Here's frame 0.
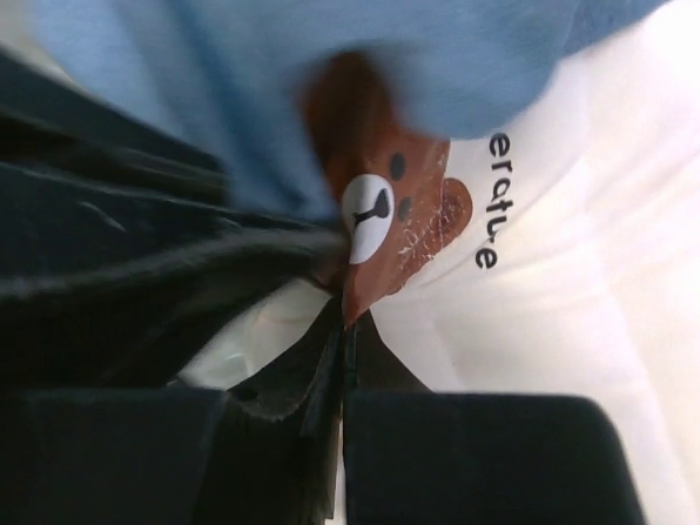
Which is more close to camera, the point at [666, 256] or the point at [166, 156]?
The point at [166, 156], I think.
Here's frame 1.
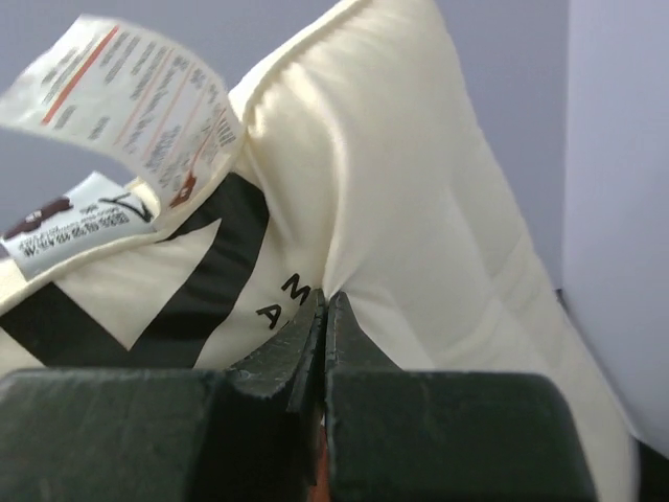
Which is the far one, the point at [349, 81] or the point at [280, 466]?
The point at [349, 81] is the more distant one.
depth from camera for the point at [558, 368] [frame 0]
It's roughly 20.7 cm from the lens.
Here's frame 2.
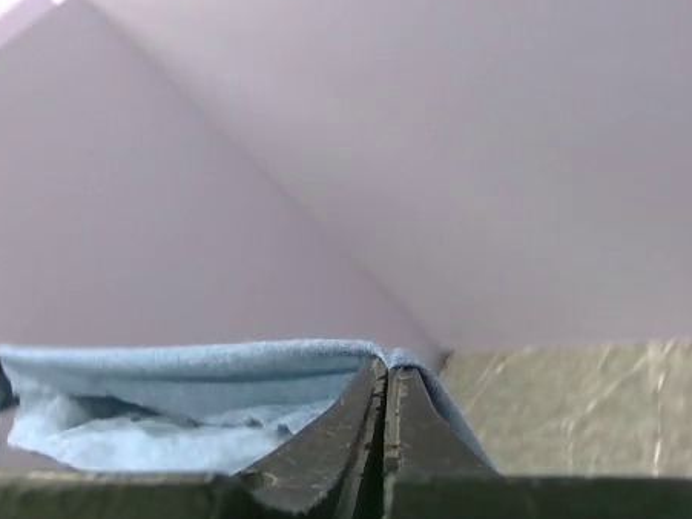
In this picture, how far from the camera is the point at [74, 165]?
89.7 cm from the camera.
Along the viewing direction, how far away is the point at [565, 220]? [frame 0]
It's about 20.0 cm away.
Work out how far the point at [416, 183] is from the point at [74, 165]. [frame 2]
approx 48.2 cm
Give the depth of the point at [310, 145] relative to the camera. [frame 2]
Looks like 93.5 cm.
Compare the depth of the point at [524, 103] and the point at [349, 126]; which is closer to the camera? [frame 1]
The point at [349, 126] sits closer.
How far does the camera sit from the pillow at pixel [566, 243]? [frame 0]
Looks like 20.1 cm.
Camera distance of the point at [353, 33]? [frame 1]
Roughly 15.9 cm.
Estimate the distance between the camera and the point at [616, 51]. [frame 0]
Maybe 18.2 cm.
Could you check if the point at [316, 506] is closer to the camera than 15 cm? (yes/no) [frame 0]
Yes
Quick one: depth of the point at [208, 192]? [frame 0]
Around 7.5 cm.
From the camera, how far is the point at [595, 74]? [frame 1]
Approximately 52.5 cm.
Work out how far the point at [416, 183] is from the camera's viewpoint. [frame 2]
It's 87.7 cm away.
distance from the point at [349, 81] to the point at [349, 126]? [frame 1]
Approximately 1.9 cm.
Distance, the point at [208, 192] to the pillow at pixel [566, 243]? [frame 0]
Close to 17.3 cm.
